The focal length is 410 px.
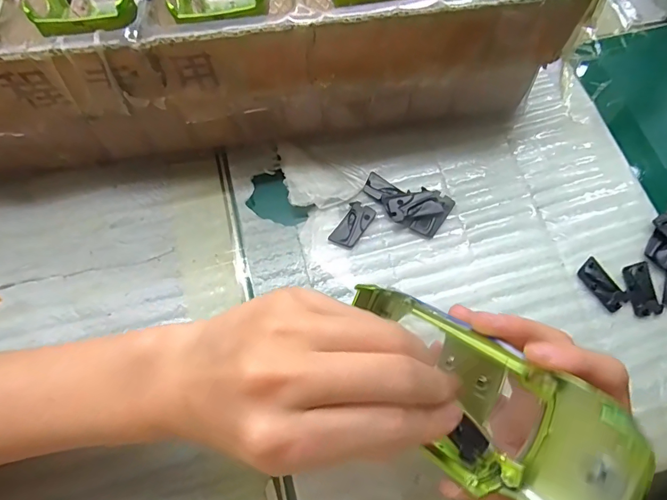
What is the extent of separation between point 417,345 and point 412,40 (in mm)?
169

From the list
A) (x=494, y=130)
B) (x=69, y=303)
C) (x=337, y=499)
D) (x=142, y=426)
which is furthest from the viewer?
(x=494, y=130)

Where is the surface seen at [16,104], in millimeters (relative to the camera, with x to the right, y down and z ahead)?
(-173, -80, 236)

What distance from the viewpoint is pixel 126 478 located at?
0.228 m

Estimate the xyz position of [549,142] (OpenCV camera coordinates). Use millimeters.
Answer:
(158, -78, 293)

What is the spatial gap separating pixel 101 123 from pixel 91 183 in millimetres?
52

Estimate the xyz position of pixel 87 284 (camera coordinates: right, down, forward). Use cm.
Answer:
(-15.4, 2.2, 27.0)

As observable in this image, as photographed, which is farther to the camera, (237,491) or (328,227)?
(328,227)

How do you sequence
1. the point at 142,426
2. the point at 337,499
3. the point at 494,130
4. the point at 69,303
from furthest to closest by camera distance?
the point at 494,130 > the point at 69,303 > the point at 337,499 > the point at 142,426

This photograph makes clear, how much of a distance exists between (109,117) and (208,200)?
0.245 feet

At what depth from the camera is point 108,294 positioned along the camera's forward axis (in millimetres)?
266

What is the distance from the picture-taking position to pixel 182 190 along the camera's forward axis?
29.3cm

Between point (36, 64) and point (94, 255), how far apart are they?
117 millimetres

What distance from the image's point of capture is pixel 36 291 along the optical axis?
0.271m

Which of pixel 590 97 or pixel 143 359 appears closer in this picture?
pixel 143 359

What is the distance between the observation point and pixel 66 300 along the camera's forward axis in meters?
0.267

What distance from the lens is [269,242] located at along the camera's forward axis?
10.93 inches

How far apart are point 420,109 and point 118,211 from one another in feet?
0.711

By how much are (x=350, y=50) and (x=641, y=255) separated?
22.5 centimetres

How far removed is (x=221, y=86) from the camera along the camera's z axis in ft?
0.791

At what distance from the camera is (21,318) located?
26.5 cm

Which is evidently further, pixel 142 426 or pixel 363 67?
pixel 363 67

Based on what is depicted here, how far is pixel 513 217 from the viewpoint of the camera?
0.274 metres
